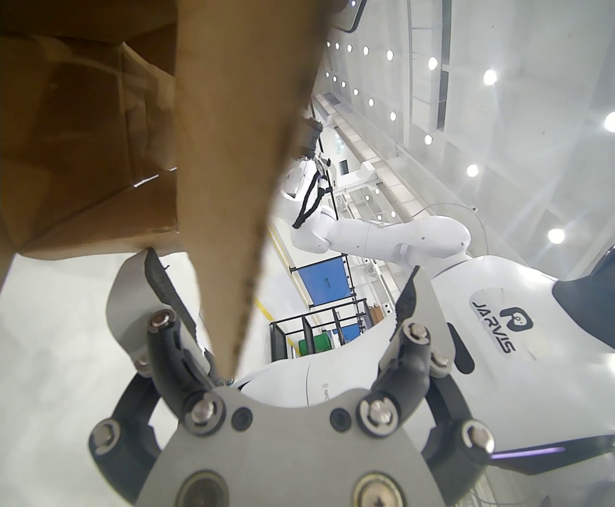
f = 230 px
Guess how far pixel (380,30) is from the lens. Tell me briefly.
In camera coordinates, pixel (380,30) has a depth of 158.4 inches.
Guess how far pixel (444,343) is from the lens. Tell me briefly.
In camera coordinates, pixel (444,343) has a depth of 3.2 inches.
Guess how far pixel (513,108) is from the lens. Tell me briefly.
In camera coordinates, pixel (513,108) has a depth of 103.2 inches.
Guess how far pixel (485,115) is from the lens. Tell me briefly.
In camera coordinates, pixel (485,115) has a depth of 118.4 inches.
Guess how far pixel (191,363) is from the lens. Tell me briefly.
In camera coordinates, pixel (191,363) has a depth of 2.9 inches.
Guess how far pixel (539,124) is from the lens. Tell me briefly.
In camera coordinates, pixel (539,124) has a depth of 95.2 inches.
